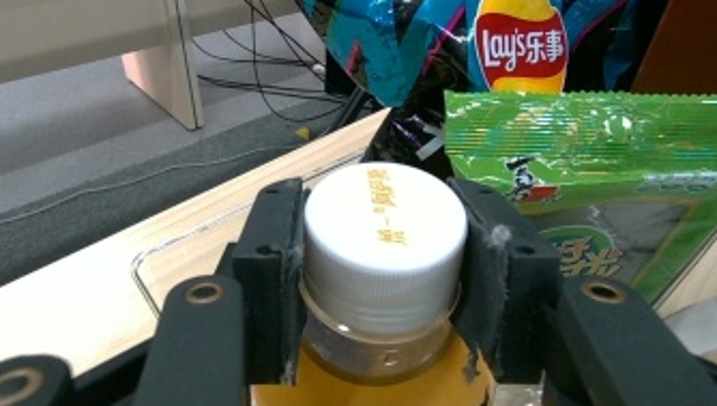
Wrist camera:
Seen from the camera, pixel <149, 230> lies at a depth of 12.6 in.
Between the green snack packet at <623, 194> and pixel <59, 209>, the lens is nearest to the green snack packet at <623, 194>.
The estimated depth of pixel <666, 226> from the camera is 7.3 in.
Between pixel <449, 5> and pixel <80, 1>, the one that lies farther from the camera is pixel <80, 1>.
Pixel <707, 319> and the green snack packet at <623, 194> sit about 7.0 in from each other.
